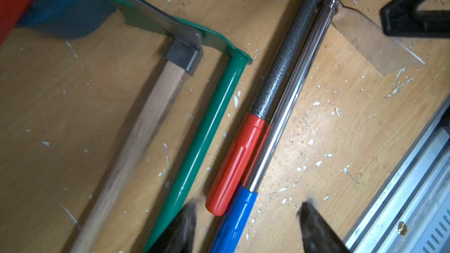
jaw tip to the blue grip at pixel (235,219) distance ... 134 millimeters.
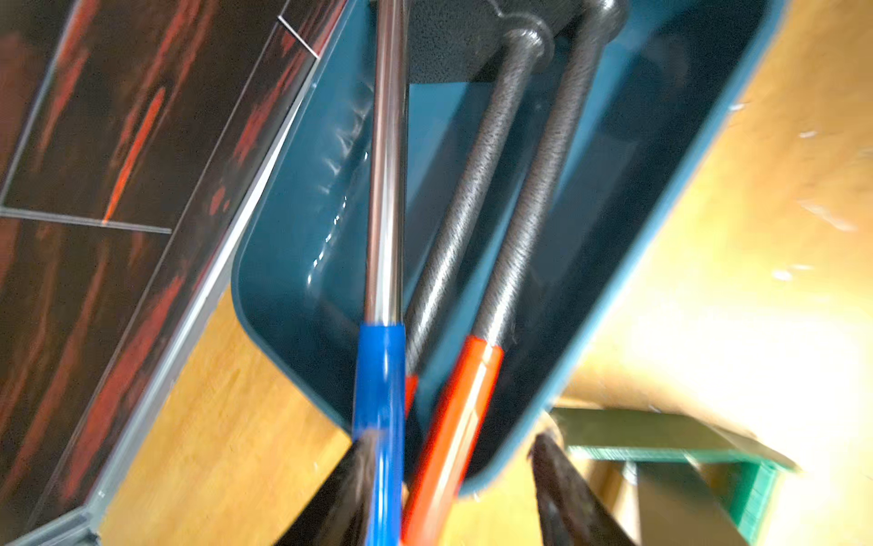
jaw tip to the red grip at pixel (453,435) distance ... 84 millimeters.
